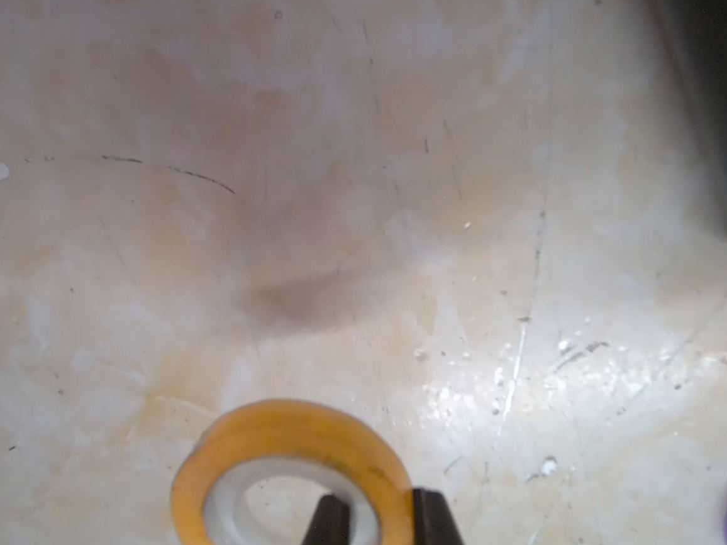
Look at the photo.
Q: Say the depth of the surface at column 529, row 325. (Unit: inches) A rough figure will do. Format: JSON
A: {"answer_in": 6}
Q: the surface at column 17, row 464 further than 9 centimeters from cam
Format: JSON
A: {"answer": true}
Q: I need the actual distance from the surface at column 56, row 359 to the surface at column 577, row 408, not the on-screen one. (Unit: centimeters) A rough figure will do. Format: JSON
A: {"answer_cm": 20}
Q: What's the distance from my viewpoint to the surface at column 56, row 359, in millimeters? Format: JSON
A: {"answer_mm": 174}
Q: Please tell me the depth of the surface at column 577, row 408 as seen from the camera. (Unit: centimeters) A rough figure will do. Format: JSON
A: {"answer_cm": 15}
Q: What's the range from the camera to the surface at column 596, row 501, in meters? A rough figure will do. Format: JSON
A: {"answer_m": 0.16}
